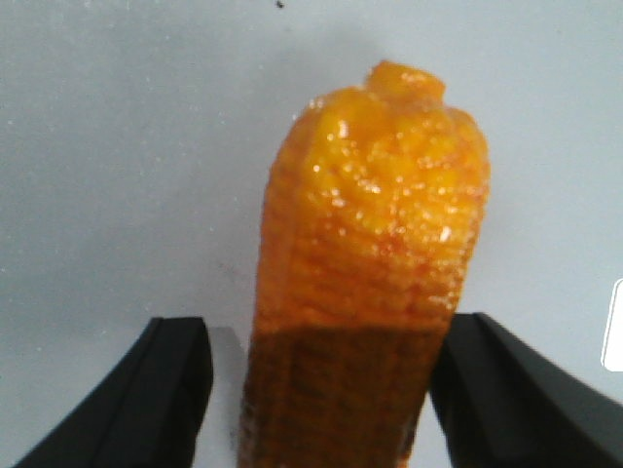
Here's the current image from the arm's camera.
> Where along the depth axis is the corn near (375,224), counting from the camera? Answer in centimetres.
8.6 cm.
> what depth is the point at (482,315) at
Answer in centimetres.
10.6 cm.
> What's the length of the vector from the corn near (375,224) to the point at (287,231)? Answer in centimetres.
1.7 cm.
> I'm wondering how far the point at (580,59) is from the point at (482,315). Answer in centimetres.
8.4 cm.
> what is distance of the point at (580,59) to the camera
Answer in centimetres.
13.8 cm.
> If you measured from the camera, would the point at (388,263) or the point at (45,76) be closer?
The point at (388,263).
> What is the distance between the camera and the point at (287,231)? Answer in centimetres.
9.2 cm.
